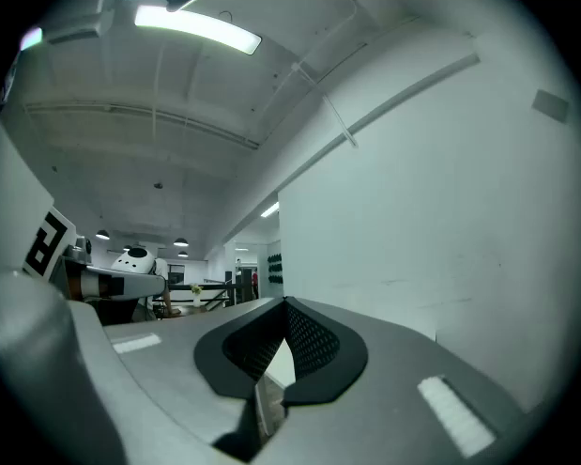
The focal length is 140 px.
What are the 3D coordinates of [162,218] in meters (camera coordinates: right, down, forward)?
(-5.365, -0.578, 4.682)

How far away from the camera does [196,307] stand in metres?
1.52

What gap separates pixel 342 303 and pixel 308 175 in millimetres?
1137

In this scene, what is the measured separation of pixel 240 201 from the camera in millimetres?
2670

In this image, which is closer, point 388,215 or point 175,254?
point 388,215

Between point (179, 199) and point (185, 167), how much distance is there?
164.5 cm

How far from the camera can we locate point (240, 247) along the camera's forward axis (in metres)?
5.36

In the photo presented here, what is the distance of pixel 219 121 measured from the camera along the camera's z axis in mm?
1717

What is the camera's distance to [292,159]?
4.798 ft

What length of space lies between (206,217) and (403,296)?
20.329 feet

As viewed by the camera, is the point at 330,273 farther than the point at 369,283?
Yes

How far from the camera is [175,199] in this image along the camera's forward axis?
148.16 inches

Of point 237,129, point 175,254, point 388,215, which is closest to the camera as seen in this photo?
point 388,215

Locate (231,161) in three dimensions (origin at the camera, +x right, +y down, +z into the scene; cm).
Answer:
(-133.4, -161.7, 283.9)

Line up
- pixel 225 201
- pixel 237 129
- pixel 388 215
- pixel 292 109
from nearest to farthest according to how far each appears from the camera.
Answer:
1. pixel 388 215
2. pixel 292 109
3. pixel 237 129
4. pixel 225 201

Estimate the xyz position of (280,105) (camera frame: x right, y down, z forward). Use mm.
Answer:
(-137, -1799, 1591)

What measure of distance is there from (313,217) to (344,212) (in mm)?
287

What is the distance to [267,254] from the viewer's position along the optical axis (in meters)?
5.48

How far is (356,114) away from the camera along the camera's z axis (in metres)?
0.85

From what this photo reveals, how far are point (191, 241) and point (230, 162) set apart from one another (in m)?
4.99

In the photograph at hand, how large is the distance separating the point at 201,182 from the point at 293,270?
3642mm

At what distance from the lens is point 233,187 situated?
3297 mm

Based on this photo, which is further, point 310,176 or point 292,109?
point 292,109
